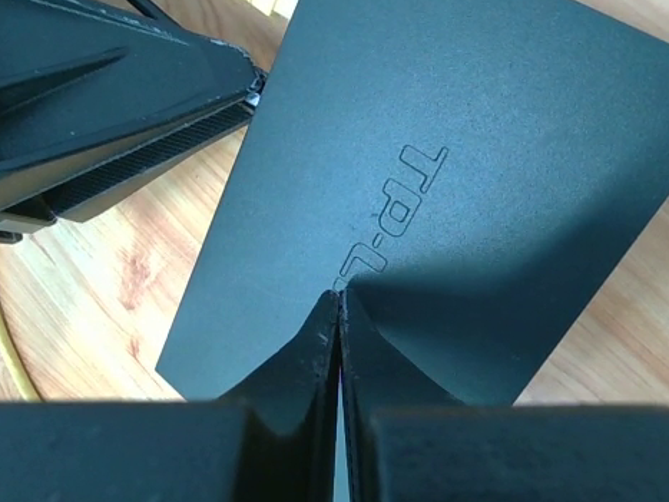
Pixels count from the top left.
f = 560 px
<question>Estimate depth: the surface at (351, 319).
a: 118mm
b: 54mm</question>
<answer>a: 118mm</answer>
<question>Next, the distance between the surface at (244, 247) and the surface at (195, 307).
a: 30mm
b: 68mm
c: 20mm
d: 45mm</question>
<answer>a: 30mm</answer>
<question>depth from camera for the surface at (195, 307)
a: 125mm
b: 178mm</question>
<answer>b: 178mm</answer>
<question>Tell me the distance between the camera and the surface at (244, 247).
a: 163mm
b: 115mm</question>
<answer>a: 163mm</answer>
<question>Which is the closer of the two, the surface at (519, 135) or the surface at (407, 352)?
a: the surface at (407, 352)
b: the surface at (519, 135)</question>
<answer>b: the surface at (519, 135)</answer>
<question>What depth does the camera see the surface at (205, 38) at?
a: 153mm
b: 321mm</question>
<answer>a: 153mm</answer>
